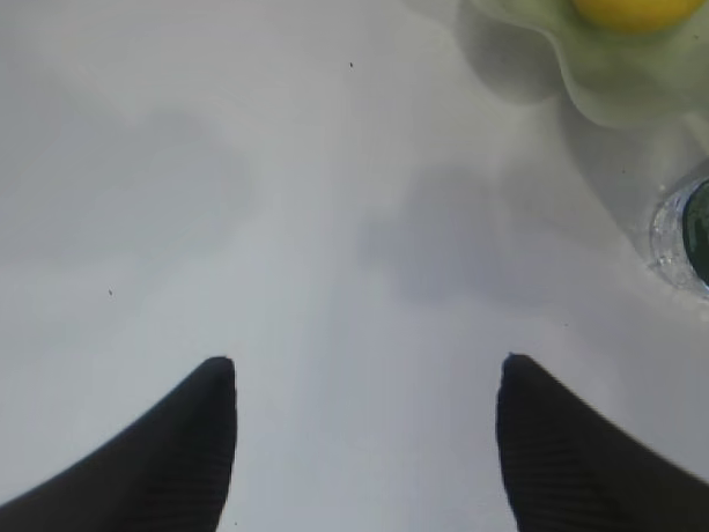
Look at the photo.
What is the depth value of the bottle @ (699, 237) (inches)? 9.2 in
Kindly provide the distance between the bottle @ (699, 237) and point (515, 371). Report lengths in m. 0.167 m
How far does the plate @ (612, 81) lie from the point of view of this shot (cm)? 26.9 cm
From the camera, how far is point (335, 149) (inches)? 10.3 in
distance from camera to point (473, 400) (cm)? 25.6 cm
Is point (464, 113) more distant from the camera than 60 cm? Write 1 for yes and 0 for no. 0
